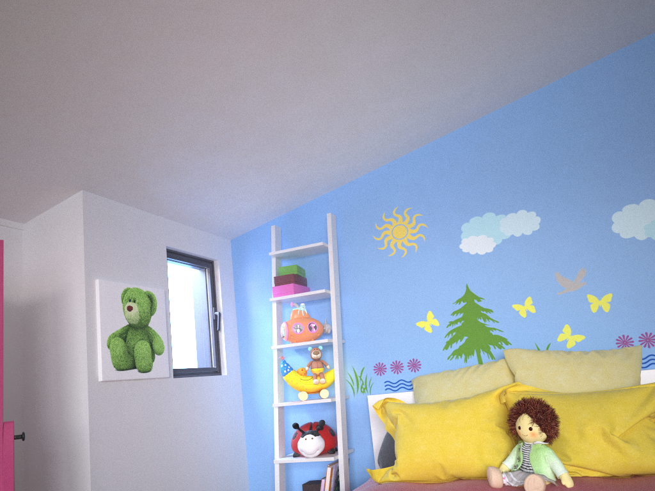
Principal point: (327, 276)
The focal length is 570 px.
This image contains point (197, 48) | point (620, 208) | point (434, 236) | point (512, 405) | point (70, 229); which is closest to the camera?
point (197, 48)

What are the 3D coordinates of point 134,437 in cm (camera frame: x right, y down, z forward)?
(-86, 72, 254)

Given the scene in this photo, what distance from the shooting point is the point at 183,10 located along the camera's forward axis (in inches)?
68.0

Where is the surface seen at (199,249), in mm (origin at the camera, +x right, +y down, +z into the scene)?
(-738, -159, 3260)

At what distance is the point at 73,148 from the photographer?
2.20m

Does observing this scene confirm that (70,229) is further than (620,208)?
No

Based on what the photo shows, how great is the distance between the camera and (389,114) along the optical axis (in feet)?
8.96

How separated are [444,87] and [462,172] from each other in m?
0.56

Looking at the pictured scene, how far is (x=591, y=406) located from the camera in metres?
2.10

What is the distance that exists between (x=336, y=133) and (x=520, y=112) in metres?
1.03

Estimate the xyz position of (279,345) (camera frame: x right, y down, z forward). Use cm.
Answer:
(-26, 37, 308)

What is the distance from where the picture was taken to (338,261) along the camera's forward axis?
10.6ft

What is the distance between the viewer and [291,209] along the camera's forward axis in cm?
344

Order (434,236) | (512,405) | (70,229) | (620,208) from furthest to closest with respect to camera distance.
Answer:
(434,236), (620,208), (70,229), (512,405)

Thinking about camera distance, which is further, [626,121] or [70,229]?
[626,121]

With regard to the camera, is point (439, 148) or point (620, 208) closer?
point (620, 208)

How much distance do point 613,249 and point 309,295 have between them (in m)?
1.55

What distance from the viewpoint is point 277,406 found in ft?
9.81

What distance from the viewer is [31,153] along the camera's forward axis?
7.02 feet

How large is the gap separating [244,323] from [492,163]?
1.72m

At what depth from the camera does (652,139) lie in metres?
2.74

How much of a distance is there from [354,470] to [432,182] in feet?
5.39

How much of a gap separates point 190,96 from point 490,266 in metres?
1.72
